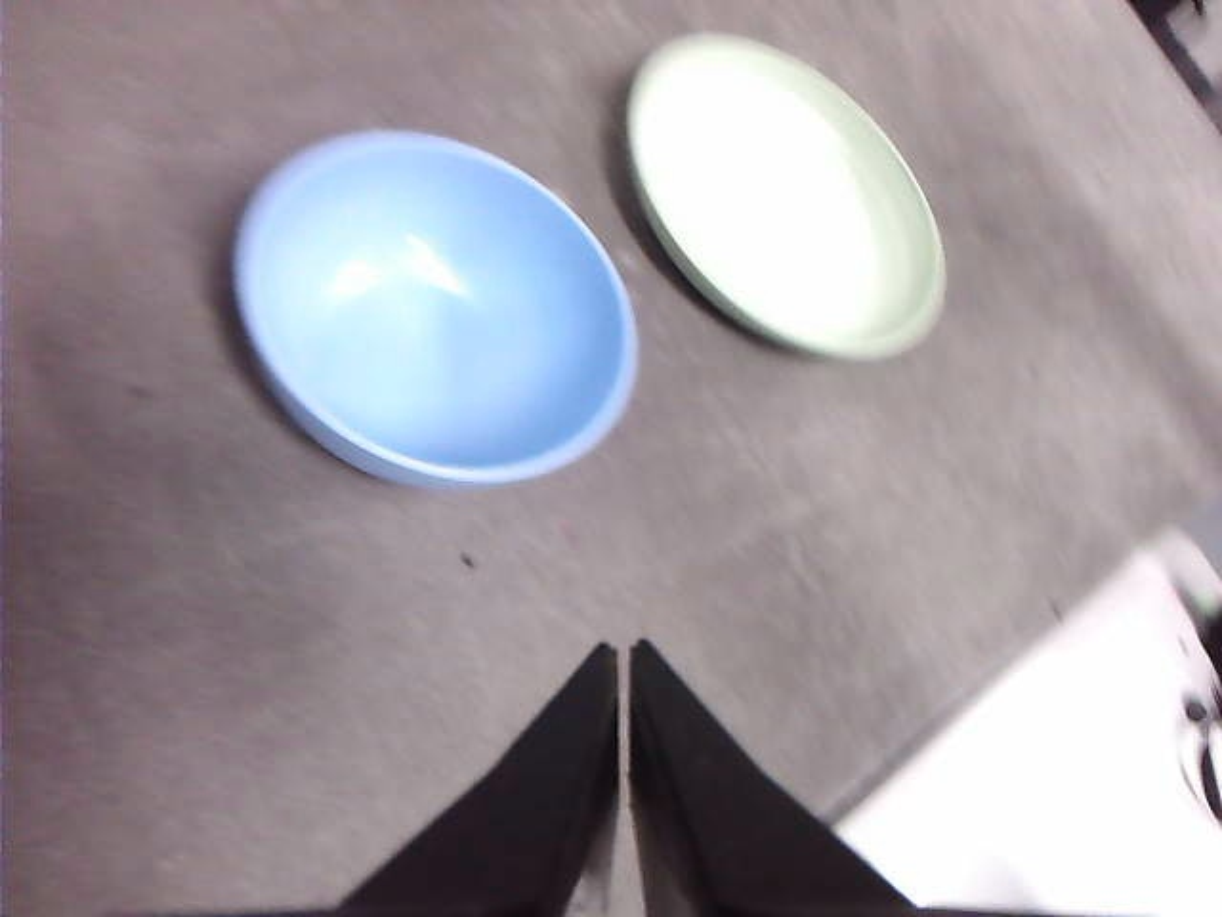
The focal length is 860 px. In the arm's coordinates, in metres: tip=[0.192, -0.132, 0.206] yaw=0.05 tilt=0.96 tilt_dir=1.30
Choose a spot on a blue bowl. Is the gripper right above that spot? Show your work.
Blue bowl: pixel (440, 316)
Where the gripper would land: (383, 837)
Gap right in the image ≈ -0.007 m, ignoring height (the point only appears right of the landing spot because of the viewpoint)
Gap up in the image ≈ 0.190 m
Image right, in the arm's axes = (cos(yaw), sin(yaw)) = (cos(0.05), sin(0.05)) = (0.999, 0.050)
Image up, in the arm's axes = (-sin(yaw), cos(yaw)) = (-0.050, 0.999)
Move = gap right × image right + gap up × image up = -0.007 × (0.999, 0.050) + 0.190 × (-0.050, 0.999) = (-0.016, 0.189) m
Goal = tip + move = (0.192, -0.132) + (-0.016, 0.189) = (0.176, 0.057) m
Distance to move = √((-0.016)² + 0.189²) = 0.190 m
Lined up (within 0.02 m)? 0.190 ≥ 0.02, so no
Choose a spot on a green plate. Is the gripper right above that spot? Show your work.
Green plate: pixel (783, 199)
Where the gripper would land: (383, 837)
Gap right in the image ≈ 0.176 m
Gap up in the image ≈ 0.339 m
Image right, in the arm's axes = (cos(yaw), sin(yaw)) = (cos(0.05), sin(0.05)) = (0.999, 0.050)
Image up, in the arm's axes = (-sin(yaw), cos(yaw)) = (-0.050, 0.999)
Move = gap right × image right + gap up × image up = 0.176 × (0.999, 0.050) + 0.339 × (-0.050, 0.999) = (0.159, 0.347) m
Goal = tip + move = (0.192, -0.132) + (0.159, 0.347) = (0.351, 0.215) m
Distance to move = √(0.159² + 0.347²) = 0.382 m
Lined up (within 0.02 m)? 0.382 ≥ 0.02, so no
